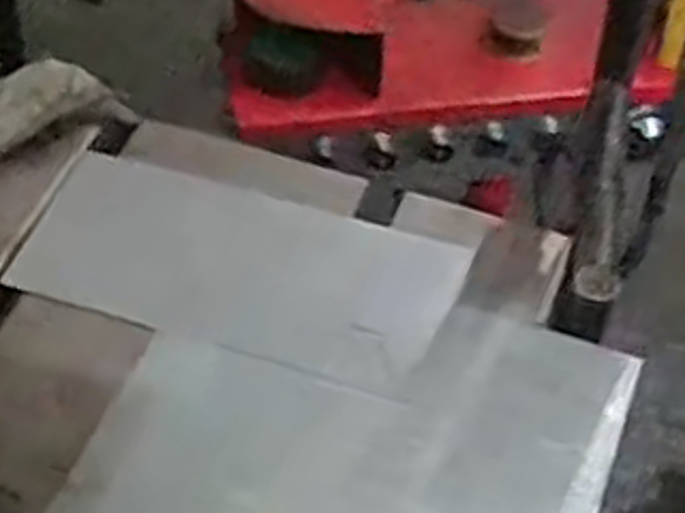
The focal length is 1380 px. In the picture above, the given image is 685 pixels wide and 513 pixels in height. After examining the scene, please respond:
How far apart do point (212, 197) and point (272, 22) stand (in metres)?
0.429

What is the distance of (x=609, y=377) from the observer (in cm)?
77.1

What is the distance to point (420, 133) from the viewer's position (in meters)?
1.348

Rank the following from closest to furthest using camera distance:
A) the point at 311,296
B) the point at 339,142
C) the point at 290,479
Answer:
the point at 290,479, the point at 311,296, the point at 339,142

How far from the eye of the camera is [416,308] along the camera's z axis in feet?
2.667

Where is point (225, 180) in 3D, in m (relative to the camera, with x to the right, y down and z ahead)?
(-0.075, -0.049, 0.883)

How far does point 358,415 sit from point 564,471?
11.2 centimetres

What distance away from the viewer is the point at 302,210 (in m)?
0.856

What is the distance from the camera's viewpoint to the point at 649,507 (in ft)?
6.380

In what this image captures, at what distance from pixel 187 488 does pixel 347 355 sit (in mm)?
126

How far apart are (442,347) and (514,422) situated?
6.3cm

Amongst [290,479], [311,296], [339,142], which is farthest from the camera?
[339,142]

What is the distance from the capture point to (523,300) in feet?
2.713

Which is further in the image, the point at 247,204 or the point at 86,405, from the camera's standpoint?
the point at 247,204

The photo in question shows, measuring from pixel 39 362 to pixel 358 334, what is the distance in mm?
182

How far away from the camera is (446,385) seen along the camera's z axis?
772 mm

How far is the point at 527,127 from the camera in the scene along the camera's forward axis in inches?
52.79

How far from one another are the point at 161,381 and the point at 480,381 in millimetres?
178

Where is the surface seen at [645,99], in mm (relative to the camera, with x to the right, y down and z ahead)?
(290, -151, 1354)

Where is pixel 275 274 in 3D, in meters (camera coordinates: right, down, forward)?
(-0.040, 0.011, 0.816)

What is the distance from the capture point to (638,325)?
6.666 ft

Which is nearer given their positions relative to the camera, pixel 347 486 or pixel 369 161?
pixel 347 486

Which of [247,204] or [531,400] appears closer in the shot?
[531,400]
